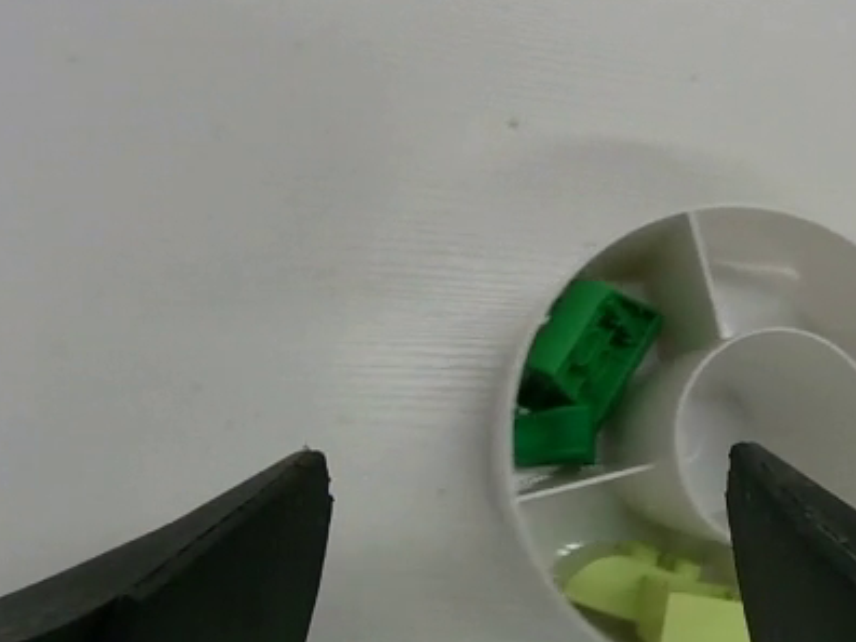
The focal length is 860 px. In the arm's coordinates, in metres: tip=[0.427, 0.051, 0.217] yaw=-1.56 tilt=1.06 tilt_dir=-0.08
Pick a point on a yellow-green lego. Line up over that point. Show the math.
Yellow-green lego: pixel (690, 630)
Where the gripper would land: (465, 491)
Gap right in the picture ≈ 0.061 m
Gap up in the picture ≈ -0.043 m
Picture right, in the arm's axes = (cos(yaw), sin(yaw)) = (cos(-1.56), sin(-1.56)) = (0.011, -1.000)
Picture up, in the arm's axes = (-sin(yaw), cos(yaw)) = (1.000, 0.011)
Move = gap right × picture right + gap up × picture up = 0.061 × (0.011, -1.000) + (-0.043) × (1.000, 0.011) = (-0.042, -0.061) m
Target = tip + move = (0.427, 0.051) + (-0.042, -0.061) = (0.385, -0.010) m
Length of the move = √((-0.042)² + (-0.061)²) = 0.074 m
Lined up to begin with (within 0.02 m)? 0.074 ≥ 0.02, so no
